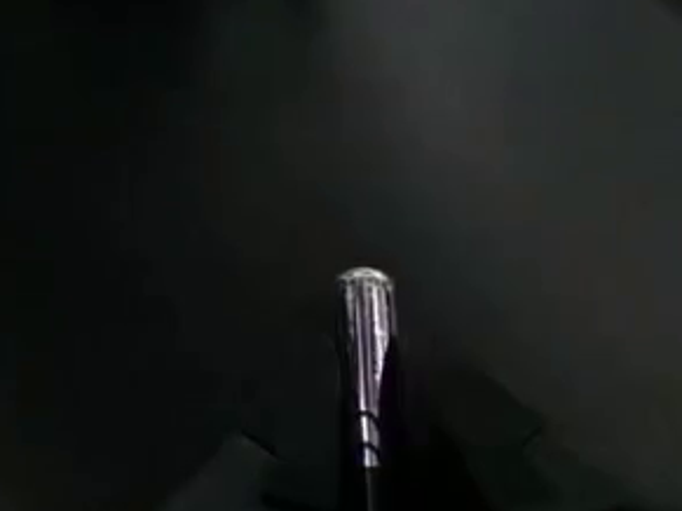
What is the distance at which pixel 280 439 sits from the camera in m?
0.073

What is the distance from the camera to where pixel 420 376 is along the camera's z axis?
96mm

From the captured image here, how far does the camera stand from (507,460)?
70 millimetres

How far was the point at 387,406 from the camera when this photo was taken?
0.311 feet

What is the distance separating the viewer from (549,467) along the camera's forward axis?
70mm

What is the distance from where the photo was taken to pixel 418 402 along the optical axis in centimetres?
9.0

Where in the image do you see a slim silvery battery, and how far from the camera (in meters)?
(364, 352), 0.099 meters

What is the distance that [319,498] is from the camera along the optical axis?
6.3 cm
